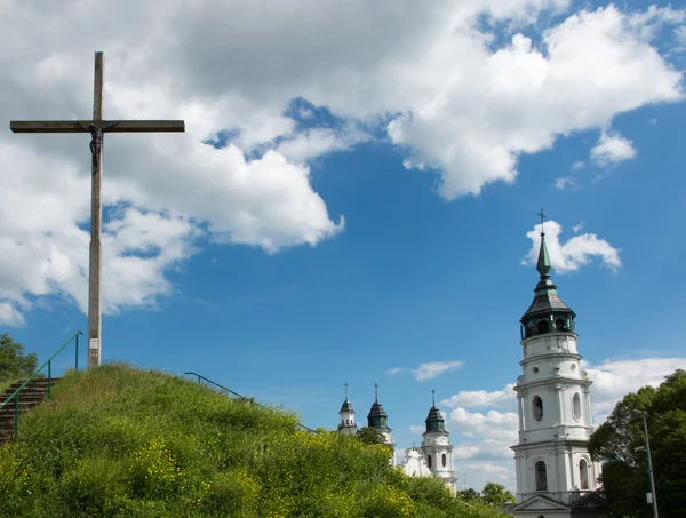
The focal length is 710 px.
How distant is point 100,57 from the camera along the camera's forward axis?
781 inches

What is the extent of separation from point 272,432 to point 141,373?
4.93 metres

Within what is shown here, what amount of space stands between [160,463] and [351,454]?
460 centimetres

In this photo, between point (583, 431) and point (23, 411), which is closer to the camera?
point (23, 411)

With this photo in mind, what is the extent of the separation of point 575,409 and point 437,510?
2508 inches

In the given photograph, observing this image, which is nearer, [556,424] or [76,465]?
[76,465]

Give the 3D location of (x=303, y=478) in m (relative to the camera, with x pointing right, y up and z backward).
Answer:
(-0.77, -4.30, -13.84)

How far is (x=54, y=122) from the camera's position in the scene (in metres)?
19.2

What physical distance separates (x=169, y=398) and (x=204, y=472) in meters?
3.82

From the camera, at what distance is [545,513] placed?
223ft

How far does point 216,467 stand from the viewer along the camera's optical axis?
13445 mm

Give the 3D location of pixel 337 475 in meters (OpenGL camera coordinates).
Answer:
(-0.11, -4.42, -14.46)

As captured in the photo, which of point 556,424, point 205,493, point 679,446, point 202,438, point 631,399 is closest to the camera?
point 205,493

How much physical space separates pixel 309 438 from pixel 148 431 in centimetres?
360

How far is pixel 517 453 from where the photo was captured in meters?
74.6

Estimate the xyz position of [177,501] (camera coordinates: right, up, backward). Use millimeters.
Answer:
(-2813, -4127, -12031)

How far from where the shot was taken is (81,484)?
1170 centimetres

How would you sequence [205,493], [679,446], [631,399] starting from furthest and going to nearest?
[631,399] → [679,446] → [205,493]

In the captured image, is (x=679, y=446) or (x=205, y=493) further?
(x=679, y=446)

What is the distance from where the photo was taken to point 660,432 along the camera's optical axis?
153 feet

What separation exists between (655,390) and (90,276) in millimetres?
48708

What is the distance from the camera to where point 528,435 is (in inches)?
2921

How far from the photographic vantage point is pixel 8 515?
36.9 ft
